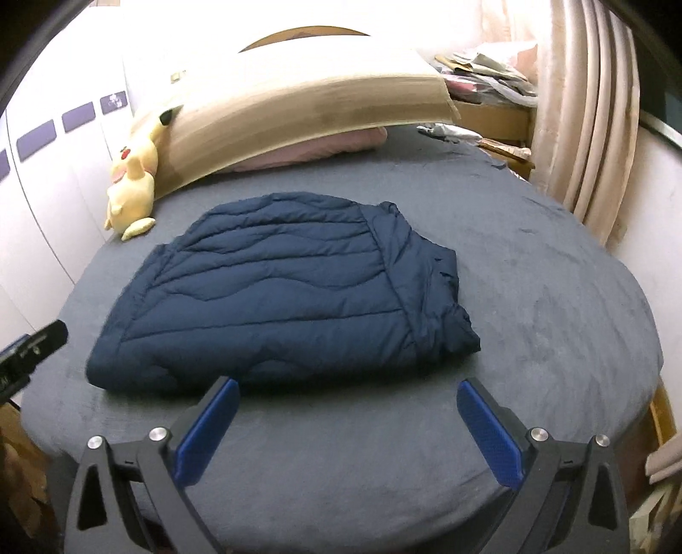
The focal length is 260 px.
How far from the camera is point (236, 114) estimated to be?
502 mm

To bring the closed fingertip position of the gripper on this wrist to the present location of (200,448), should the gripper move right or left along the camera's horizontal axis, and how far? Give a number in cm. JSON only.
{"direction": "left", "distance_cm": 5.0}

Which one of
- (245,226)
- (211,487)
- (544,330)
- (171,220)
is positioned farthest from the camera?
(171,220)

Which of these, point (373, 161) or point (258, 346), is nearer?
point (258, 346)

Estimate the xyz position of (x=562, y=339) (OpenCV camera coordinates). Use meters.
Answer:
(0.268, 0.050, 0.235)

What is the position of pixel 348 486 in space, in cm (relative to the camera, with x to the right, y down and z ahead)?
(0.3, 14.9, 17.0)

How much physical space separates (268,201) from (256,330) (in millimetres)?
266

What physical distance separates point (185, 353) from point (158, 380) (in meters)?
0.054

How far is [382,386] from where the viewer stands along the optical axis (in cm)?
23.1

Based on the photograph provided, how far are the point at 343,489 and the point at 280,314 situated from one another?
0.163 meters

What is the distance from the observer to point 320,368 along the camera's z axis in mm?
210

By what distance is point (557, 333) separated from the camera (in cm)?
24.1

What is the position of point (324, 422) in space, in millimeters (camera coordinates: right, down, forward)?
(-18, 107, 210)

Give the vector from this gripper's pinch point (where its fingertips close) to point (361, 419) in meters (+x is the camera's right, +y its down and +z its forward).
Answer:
(0.014, 0.068, 0.082)

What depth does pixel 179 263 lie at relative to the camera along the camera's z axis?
0.311m

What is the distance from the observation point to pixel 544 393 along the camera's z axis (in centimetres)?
20.3

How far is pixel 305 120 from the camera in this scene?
535 millimetres

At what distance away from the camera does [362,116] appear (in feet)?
1.745

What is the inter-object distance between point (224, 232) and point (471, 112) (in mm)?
1347

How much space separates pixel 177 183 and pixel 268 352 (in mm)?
724

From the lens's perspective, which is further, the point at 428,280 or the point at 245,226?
the point at 245,226

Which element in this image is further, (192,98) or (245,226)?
(192,98)

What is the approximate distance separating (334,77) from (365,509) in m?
0.758

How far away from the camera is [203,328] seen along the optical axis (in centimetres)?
22.8

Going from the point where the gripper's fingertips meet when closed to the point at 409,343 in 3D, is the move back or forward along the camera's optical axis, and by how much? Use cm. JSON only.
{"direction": "forward", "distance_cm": 8.2}

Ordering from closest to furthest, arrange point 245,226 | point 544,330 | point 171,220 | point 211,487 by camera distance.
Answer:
point 211,487 → point 544,330 → point 245,226 → point 171,220

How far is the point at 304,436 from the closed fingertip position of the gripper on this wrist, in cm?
11.5
